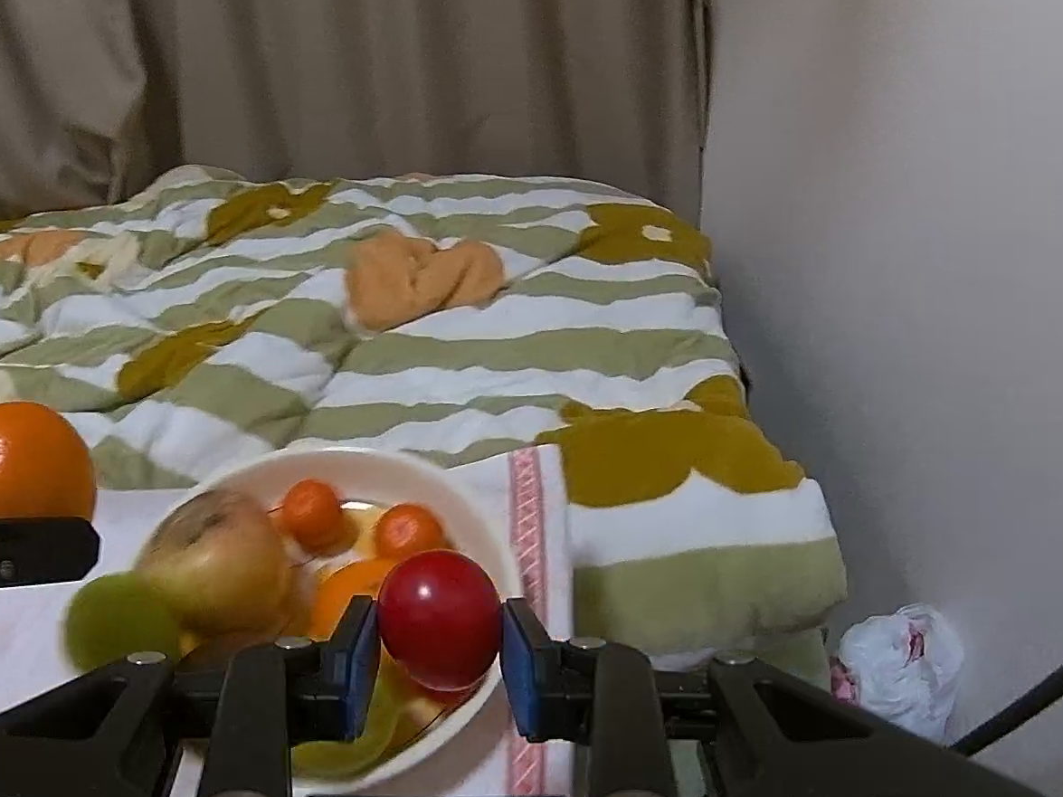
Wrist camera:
Measured from the camera, is the small red fruit at (441, 619) farther or closer than the white bowl at (465, 525)?
A: farther B: closer
Answer: B: closer
Is the small red fruit at (441, 619) too wide for the jaws at an opening of 3.9 cm?
A: No B: Yes
Answer: A: No
